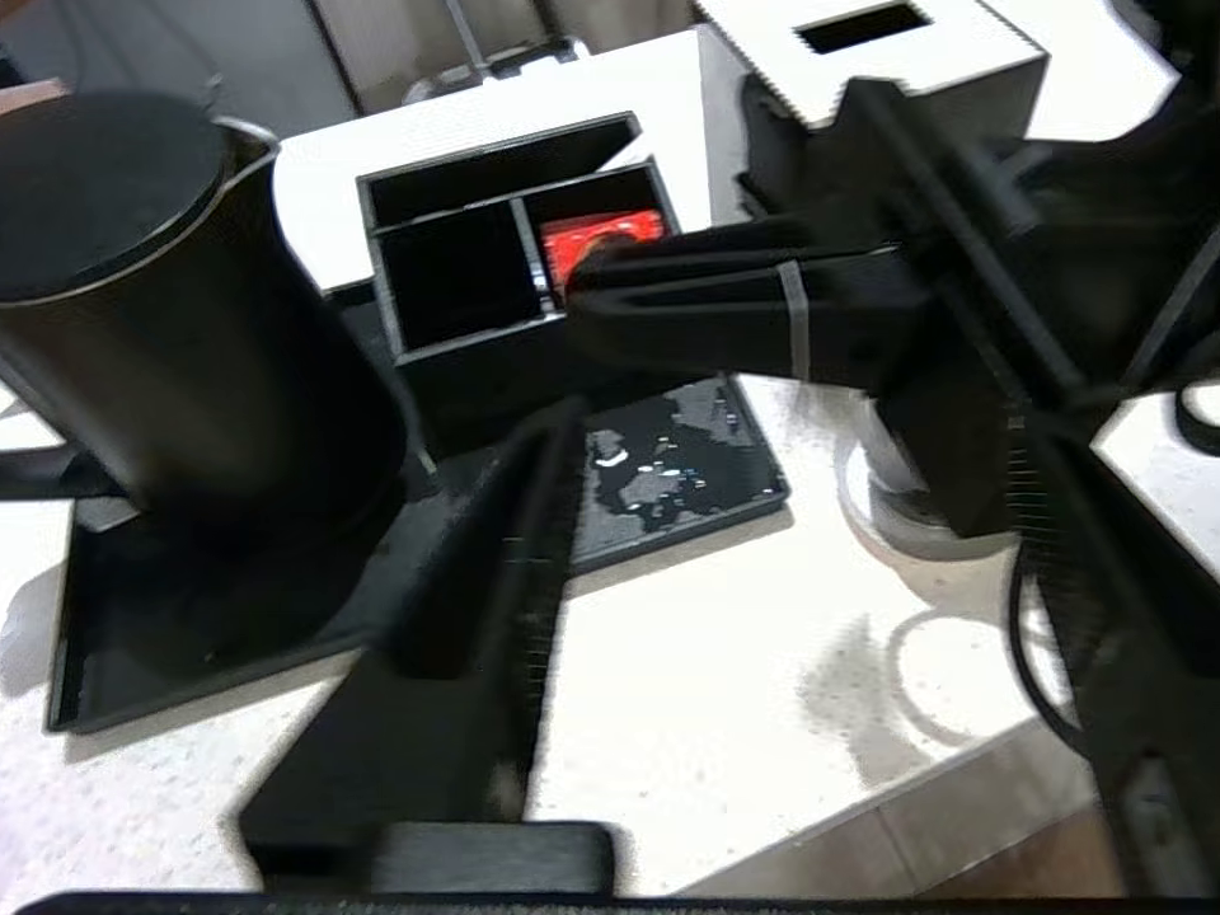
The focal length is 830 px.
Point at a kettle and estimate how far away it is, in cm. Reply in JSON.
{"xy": [108, 275], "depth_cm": 28.4}
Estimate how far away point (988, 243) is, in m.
0.174
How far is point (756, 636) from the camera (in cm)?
39.7
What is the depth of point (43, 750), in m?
0.377
